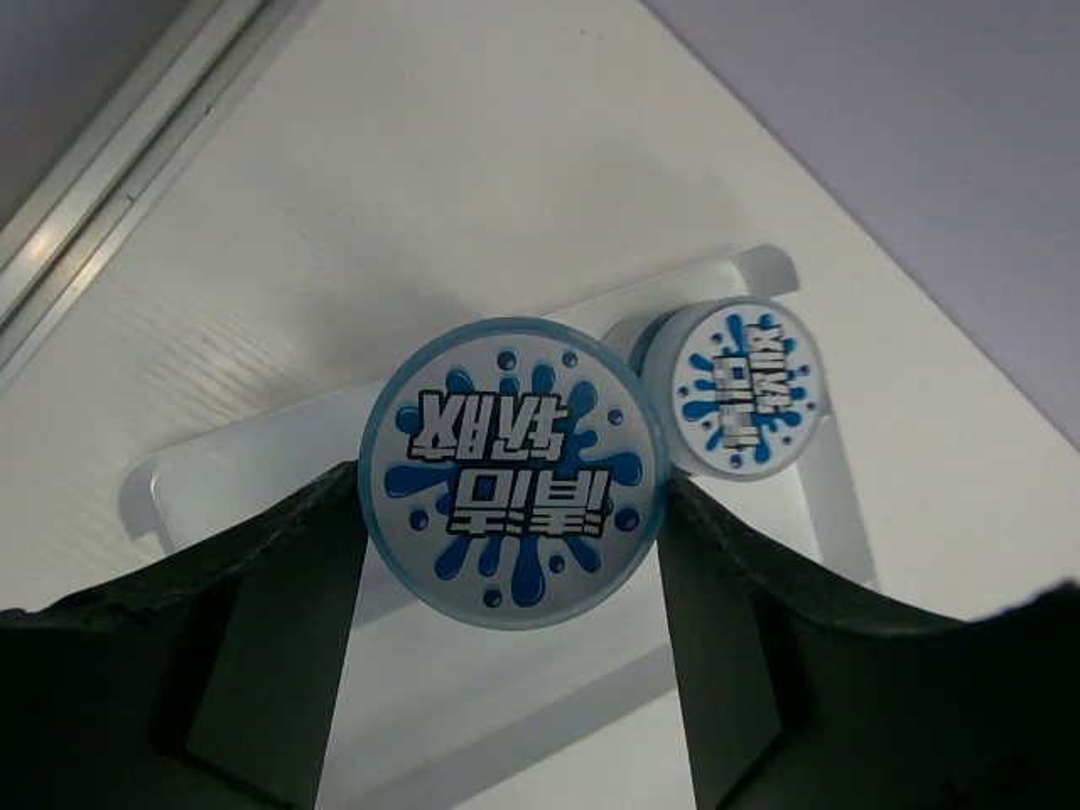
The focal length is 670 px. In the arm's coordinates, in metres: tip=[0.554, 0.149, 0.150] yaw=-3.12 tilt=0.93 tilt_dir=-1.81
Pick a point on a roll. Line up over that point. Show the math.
Roll: pixel (510, 471)
Going straight down, the gripper lands at: (513, 485)
Error right in the picture: about -0.005 m
Error up in the picture: about 0.004 m
Picture right, in the arm's axes = (cos(yaw), sin(yaw)) = (cos(-3.12), sin(-3.12)) = (-1.000, -0.022)
Picture up, in the arm's axes = (-sin(yaw), cos(yaw)) = (0.022, -1.000)
Move = error right * picture right + error up * picture up = -0.005 * (-1.000, -0.022) + 0.004 * (0.022, -1.000) = (0.005, -0.004) m
New position = tip + move = (0.554, 0.149) + (0.005, -0.004) = (0.559, 0.145) m
Length of the move = sqrt(0.005^2 + (-0.004)^2) = 0.006 m
Already lined up (within 0.02 m)? 0.006 < 0.02, so yes
